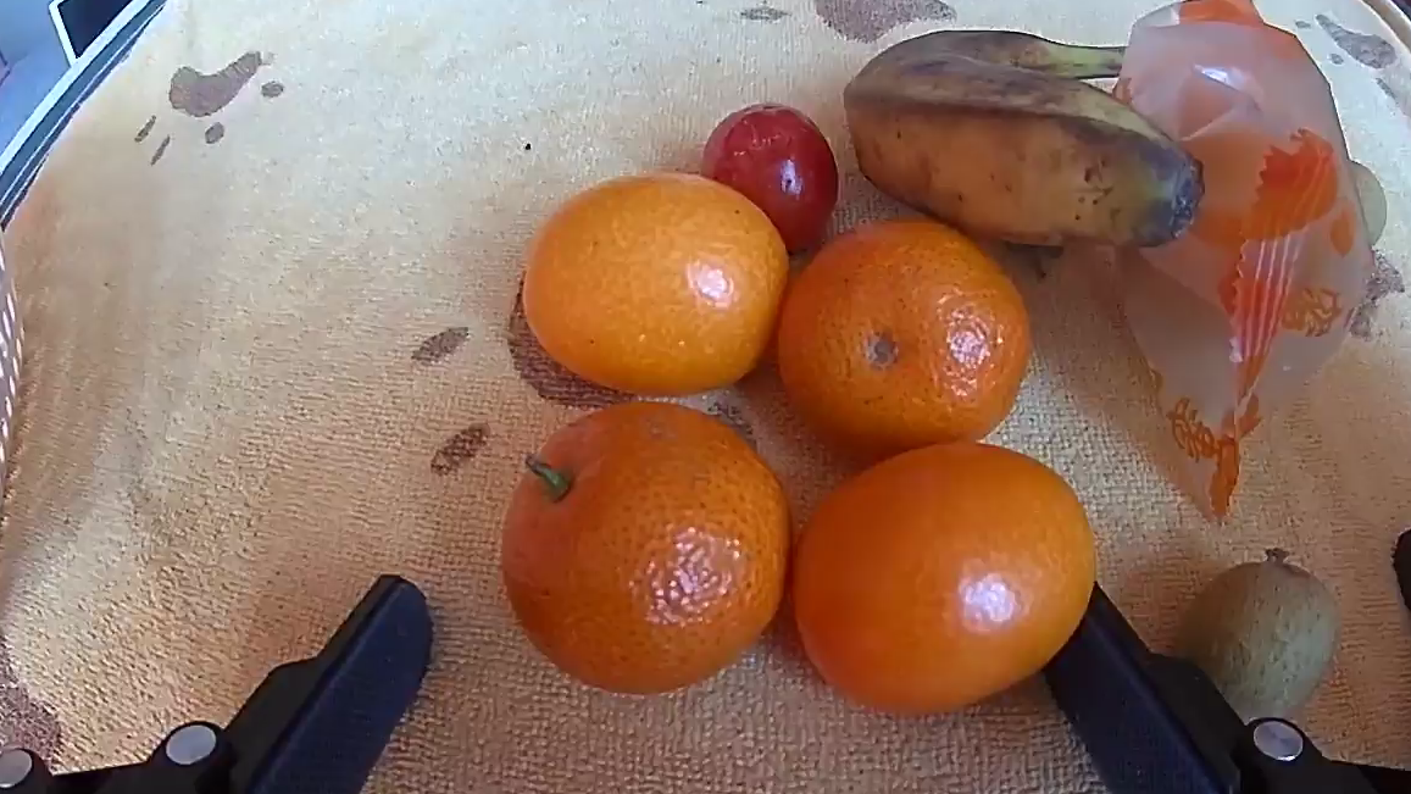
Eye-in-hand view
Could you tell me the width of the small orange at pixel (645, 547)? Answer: approx. 0.036 m
